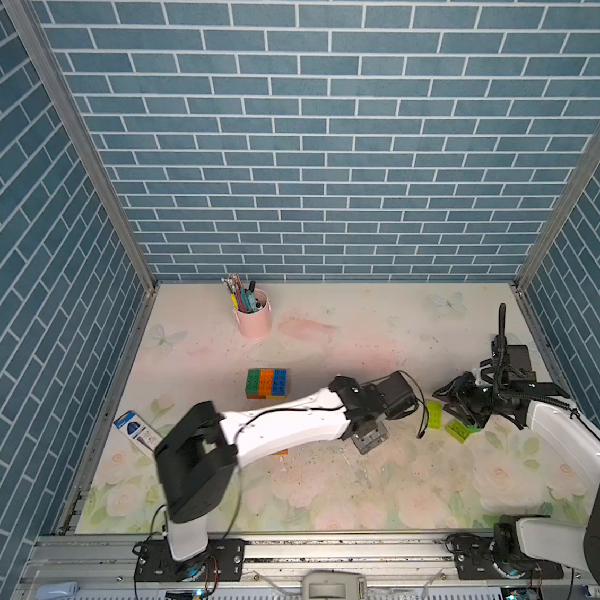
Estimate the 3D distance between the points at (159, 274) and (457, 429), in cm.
98.1
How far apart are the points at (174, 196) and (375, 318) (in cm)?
65.0
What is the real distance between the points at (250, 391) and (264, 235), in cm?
45.4
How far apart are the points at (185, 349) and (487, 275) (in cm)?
96.0
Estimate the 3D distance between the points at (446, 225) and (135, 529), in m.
1.06
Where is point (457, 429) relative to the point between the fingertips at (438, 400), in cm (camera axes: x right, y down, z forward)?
5.3, 7.5, 3.1
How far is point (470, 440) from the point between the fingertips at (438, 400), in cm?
13.4
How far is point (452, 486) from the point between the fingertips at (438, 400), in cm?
18.4
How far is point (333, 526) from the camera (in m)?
0.80
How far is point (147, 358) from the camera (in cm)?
106.1
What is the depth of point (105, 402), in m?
1.02
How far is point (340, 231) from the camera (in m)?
1.12
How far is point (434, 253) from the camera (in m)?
1.19
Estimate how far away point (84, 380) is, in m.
0.92
